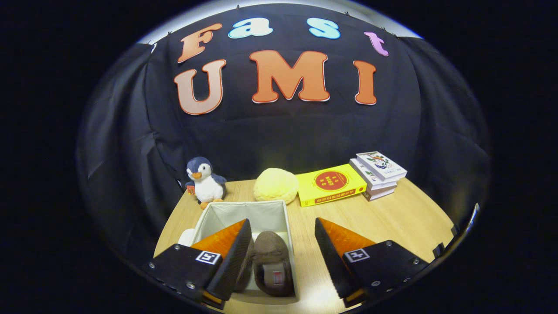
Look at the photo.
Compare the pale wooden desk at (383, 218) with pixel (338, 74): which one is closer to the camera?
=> pale wooden desk at (383, 218)
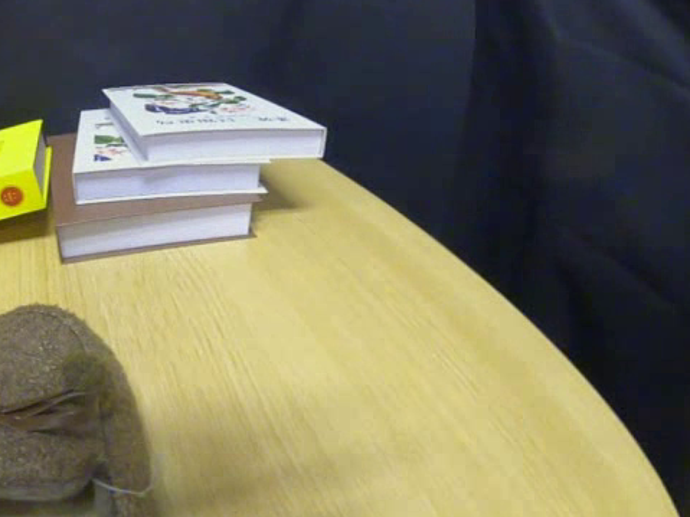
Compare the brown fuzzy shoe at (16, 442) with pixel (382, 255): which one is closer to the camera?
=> brown fuzzy shoe at (16, 442)
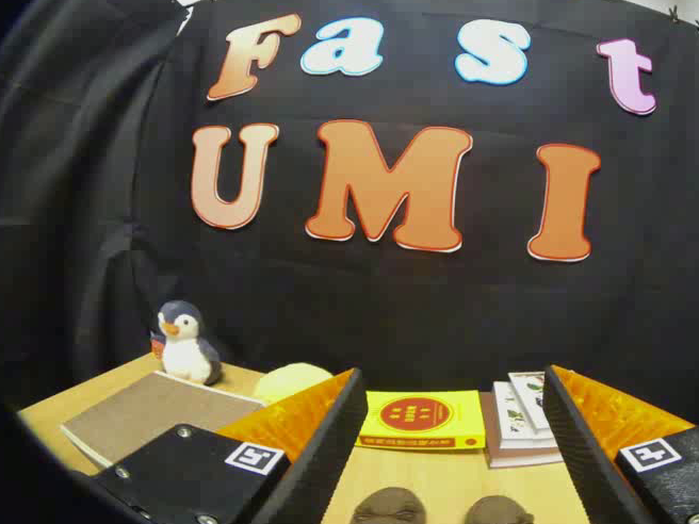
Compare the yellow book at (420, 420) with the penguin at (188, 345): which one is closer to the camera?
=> yellow book
